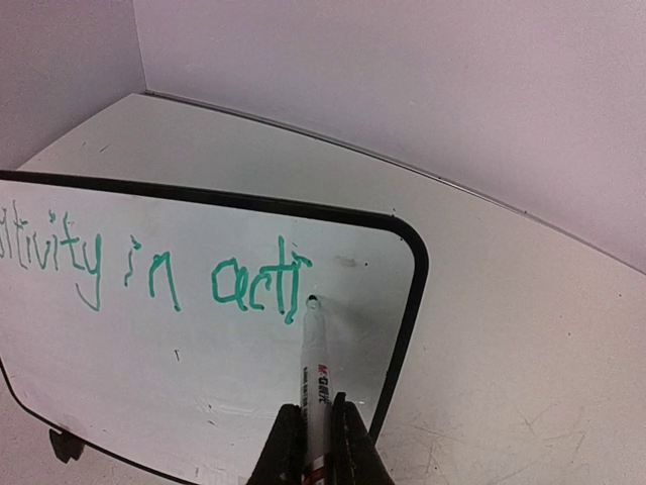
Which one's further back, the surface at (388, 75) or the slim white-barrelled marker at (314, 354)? The surface at (388, 75)
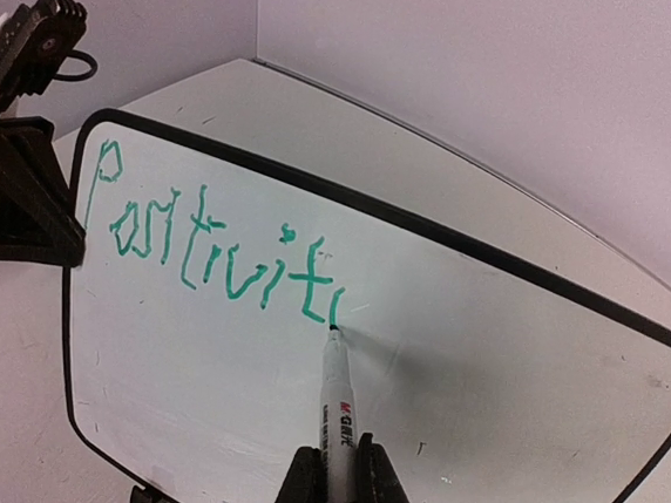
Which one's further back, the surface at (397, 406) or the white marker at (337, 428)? The surface at (397, 406)
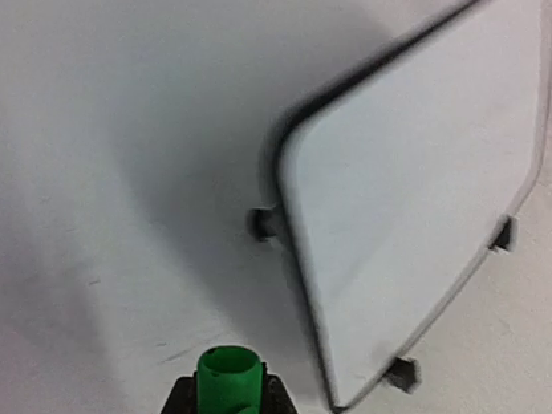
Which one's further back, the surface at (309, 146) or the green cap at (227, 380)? The surface at (309, 146)
